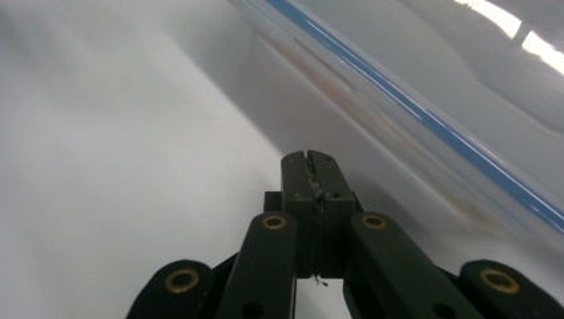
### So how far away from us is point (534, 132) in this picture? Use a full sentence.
In camera coordinates, point (534, 132) has a depth of 139 millimetres.

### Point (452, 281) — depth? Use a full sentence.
Measured from the camera, point (452, 281) is 62 millimetres away.

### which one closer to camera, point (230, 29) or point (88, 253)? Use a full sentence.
Checking point (230, 29) against point (88, 253), the one with less depth is point (88, 253).

